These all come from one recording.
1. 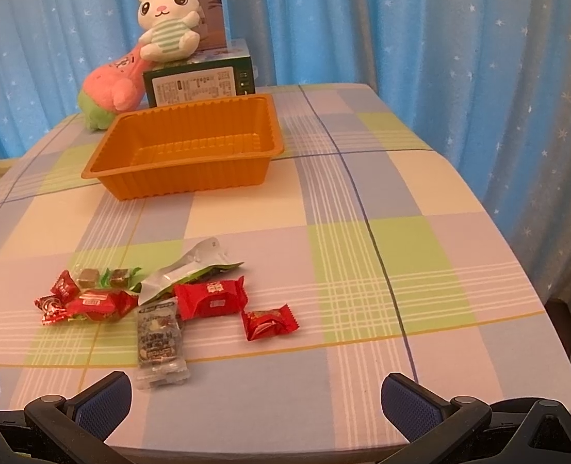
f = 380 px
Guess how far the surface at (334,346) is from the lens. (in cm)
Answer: 32.1 cm
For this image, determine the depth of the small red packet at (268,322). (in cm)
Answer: 32.5 cm
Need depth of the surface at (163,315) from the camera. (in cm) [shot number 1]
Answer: 32.7 cm
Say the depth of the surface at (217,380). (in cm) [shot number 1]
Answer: 29.7 cm
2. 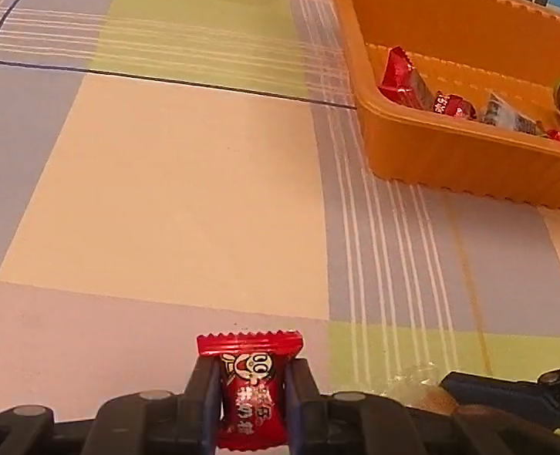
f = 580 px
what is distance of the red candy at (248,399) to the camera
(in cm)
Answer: 13.6 cm
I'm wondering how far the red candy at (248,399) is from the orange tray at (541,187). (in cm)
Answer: 26.0 cm
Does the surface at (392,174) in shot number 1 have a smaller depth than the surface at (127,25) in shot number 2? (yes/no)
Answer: no
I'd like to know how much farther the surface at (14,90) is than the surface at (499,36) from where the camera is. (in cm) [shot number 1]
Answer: 33.8 cm
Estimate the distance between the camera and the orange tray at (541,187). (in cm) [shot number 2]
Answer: 32.4 cm
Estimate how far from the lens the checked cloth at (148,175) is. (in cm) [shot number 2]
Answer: 29.1 cm
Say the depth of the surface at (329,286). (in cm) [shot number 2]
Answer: 26.4 cm
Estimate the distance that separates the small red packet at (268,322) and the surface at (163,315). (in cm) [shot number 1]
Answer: 9.5 cm
